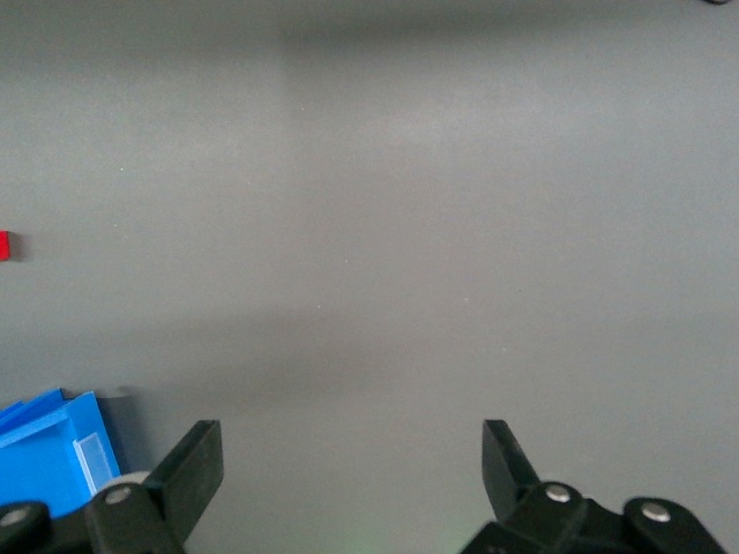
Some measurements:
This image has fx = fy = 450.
From the lens, the spot at pixel x=285, y=40 is about 0.508 metres away.
The camera is separated from the spot at pixel x=185, y=144 by 0.532 metres.
The camera's distance to the spot at pixel x=486, y=246 comes out to 0.560 metres.
The image puts the spot at pixel x=219, y=65 at a depth of 0.513 metres.
Along the camera's viewing axis, the spot at pixel x=626, y=525 is 0.096 metres out.
The spot at pixel x=470, y=414 sits 0.609 metres from the camera.
Seen from the camera, the spot at pixel x=544, y=353 lies at a depth of 0.592 metres.
Taking depth into account, the spot at pixel x=544, y=353 and the spot at pixel x=185, y=144 are 0.525 metres apart.
